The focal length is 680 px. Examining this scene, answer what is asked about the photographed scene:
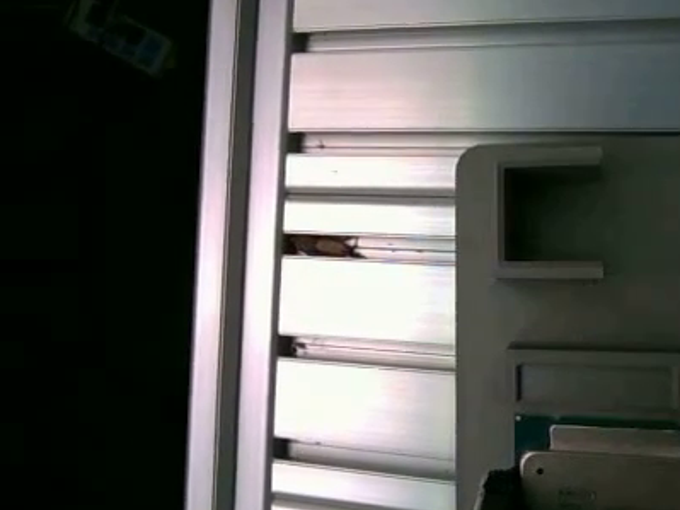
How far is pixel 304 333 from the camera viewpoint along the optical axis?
256 millimetres

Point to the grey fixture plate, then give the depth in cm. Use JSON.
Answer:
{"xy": [651, 249], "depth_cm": 21.7}

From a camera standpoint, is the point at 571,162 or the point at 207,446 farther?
the point at 207,446

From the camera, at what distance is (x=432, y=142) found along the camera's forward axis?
9.68 inches

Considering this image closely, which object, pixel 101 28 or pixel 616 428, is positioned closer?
pixel 616 428

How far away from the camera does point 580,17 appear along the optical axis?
23.0cm

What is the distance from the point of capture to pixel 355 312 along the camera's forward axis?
251 mm

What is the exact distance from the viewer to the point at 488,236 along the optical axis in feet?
0.76

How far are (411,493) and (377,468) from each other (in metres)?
0.01

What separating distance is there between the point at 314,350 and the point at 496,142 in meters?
0.10

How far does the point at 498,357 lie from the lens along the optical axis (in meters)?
0.23

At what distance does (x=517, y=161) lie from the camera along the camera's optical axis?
0.664ft

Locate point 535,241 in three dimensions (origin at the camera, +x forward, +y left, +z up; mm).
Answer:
(228, -67, 5)

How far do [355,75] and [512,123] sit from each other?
0.200 feet

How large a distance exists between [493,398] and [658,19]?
5.56 inches

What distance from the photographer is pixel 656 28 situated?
0.733 ft

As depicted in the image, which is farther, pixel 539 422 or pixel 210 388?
pixel 210 388

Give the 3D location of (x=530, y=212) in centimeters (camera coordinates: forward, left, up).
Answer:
(22.9, -6.6, 1.5)
